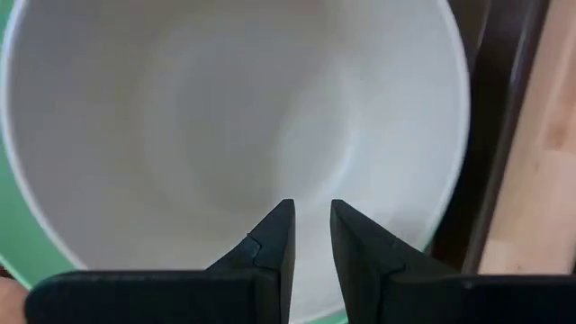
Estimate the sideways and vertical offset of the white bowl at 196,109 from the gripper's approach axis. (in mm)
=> left 63 mm; up 28 mm
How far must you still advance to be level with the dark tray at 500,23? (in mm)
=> around 98 mm
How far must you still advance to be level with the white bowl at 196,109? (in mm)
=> around 69 mm
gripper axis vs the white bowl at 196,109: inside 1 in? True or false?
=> false
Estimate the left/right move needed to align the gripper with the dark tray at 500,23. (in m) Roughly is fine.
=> right 0.12 m
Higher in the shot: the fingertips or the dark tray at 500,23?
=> the dark tray at 500,23
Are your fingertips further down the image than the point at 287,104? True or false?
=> true
